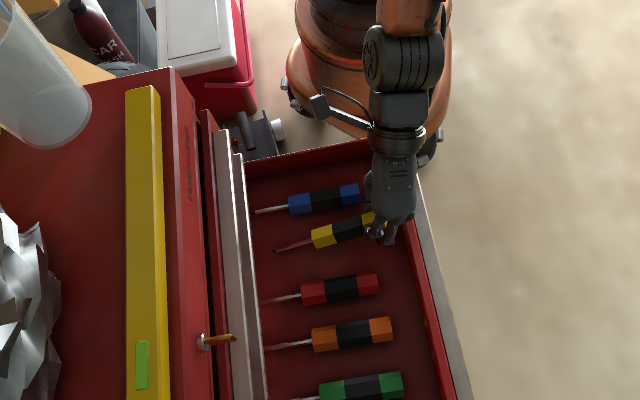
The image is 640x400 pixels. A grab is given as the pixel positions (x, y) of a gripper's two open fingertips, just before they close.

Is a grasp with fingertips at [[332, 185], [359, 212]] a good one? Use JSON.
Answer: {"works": true}

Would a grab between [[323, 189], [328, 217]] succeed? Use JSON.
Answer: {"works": true}

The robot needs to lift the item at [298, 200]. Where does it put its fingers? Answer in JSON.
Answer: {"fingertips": [[304, 189], [348, 216]]}

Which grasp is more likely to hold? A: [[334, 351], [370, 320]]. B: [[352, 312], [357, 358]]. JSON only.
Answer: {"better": "B", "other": "too_narrow"}

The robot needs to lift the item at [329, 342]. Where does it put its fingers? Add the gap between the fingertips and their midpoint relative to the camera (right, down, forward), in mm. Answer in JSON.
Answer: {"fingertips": [[349, 315], [356, 356]], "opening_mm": 52, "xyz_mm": [42, 172, 694]}

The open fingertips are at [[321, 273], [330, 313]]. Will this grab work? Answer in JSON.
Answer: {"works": true}

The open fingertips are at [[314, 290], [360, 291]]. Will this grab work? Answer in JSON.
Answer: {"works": false, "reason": "too_narrow"}

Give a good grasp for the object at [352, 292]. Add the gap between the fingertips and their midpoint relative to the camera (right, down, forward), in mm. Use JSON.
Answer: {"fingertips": [[337, 272], [343, 309]], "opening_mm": 51, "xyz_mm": [27, 119, 719]}

